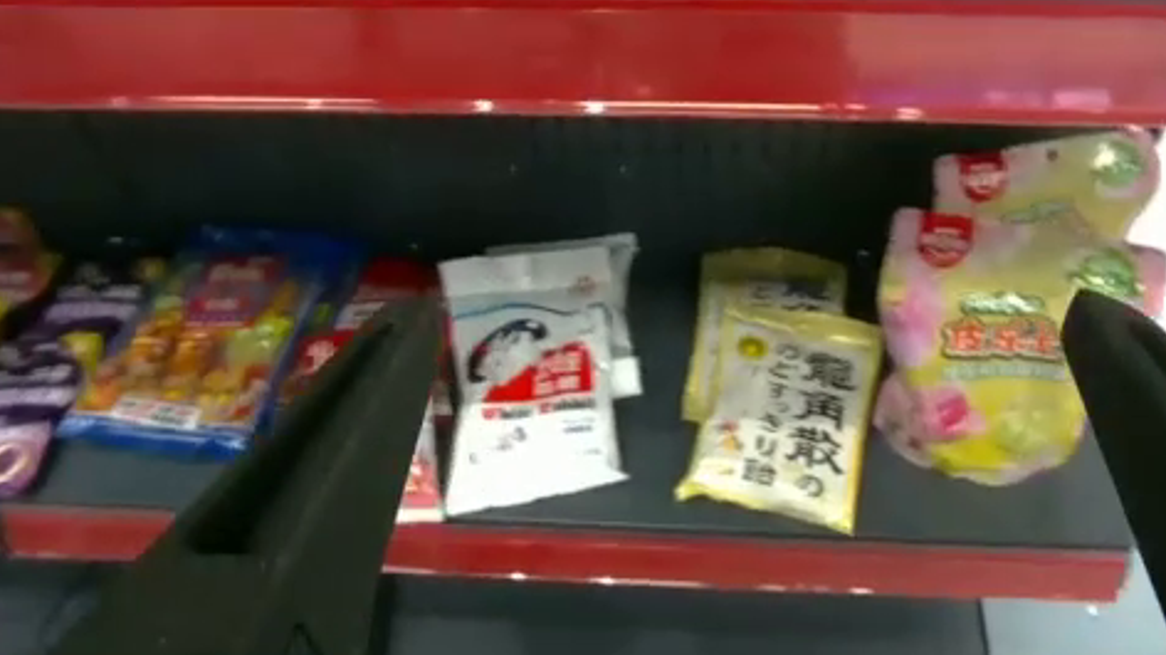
Hey, how wide's the white snack bag at pixel (527, 310)? Answer: 11.9 centimetres
